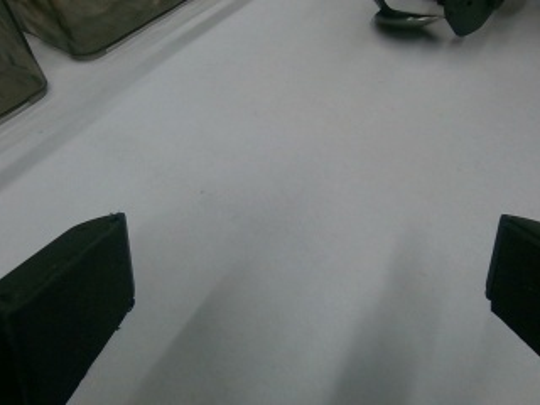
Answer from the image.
Compare the bare white worktop at 299,144 with point 414,267: which one is closer to the camera?
Answer:
point 414,267
So how far away from us is point 43,24 in this picture? (in mm)
Answer:
186
Given 300mm, is point 321,275 nearer the camera than that? Write 1 for yes and 0 for no.
Answer:
1
Compute the depth of point 147,341 in camera coordinates. (in mm)
Answer:
115
